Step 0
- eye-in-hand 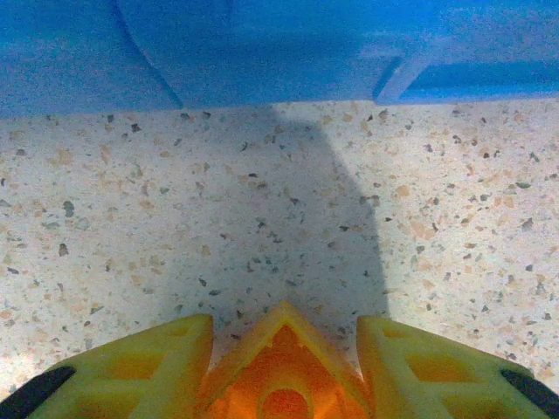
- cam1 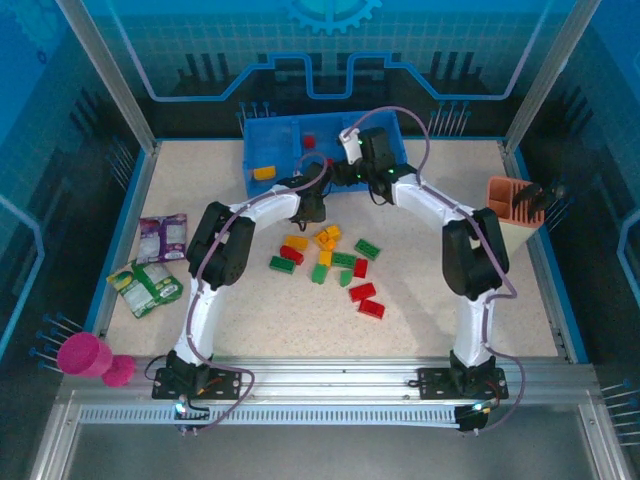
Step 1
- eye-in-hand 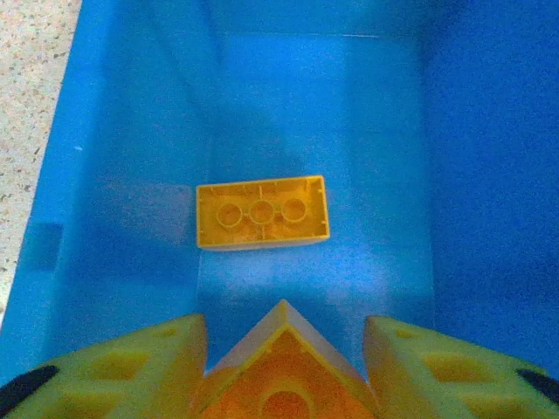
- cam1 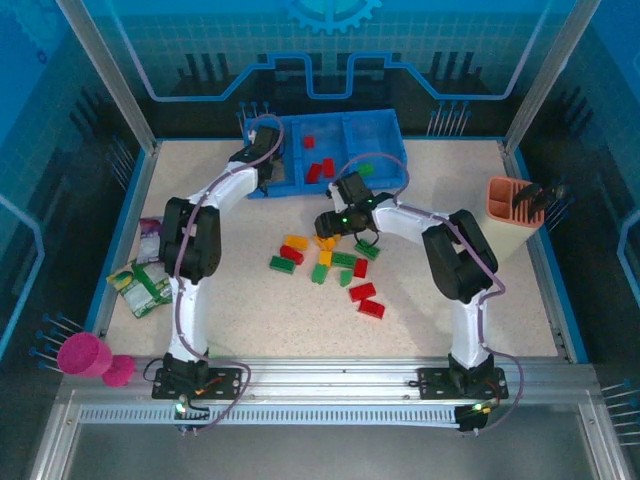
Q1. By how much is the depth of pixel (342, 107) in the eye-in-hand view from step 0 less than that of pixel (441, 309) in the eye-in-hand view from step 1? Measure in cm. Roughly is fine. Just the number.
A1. 7

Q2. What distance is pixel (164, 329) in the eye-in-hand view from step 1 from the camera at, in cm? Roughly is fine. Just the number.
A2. 8

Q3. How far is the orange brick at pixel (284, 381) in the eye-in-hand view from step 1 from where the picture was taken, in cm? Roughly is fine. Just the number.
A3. 9

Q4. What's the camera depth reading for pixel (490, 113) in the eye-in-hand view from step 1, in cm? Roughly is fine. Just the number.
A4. 14

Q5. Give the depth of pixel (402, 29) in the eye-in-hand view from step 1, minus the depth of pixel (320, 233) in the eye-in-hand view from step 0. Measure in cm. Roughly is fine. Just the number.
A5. 11

